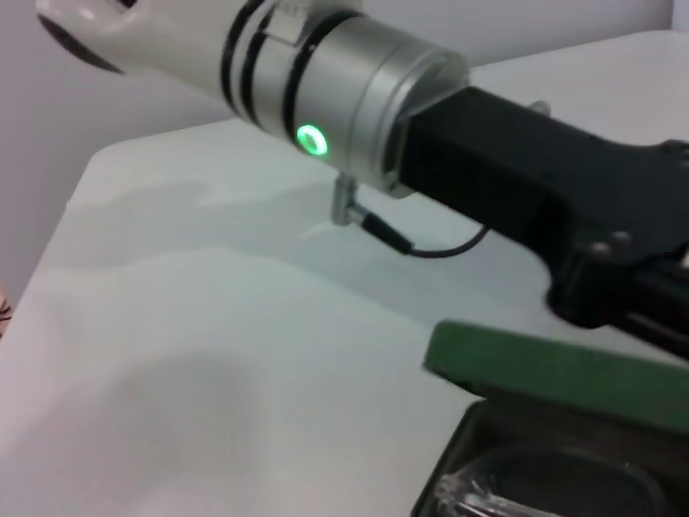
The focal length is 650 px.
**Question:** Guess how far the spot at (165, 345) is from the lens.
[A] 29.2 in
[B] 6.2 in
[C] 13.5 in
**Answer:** C

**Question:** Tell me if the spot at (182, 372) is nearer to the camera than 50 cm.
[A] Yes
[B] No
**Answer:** A

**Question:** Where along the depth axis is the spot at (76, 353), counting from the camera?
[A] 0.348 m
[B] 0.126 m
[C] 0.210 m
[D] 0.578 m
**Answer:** A

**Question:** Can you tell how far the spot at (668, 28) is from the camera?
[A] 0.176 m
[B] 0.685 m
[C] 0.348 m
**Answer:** B

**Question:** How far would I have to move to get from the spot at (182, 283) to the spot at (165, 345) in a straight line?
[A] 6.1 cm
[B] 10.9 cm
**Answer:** A

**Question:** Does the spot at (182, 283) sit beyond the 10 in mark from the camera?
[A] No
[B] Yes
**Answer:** B

